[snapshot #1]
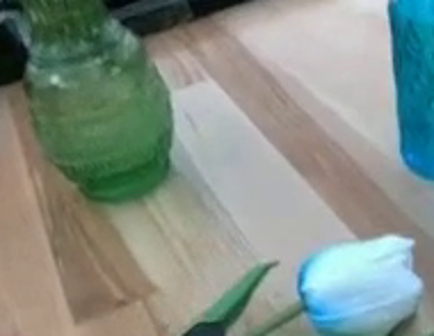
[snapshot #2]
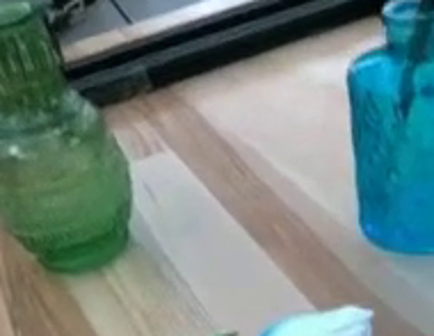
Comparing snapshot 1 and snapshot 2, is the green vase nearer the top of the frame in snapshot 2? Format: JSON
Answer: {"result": "no"}
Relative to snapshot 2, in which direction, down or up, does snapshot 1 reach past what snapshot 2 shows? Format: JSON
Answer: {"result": "down"}
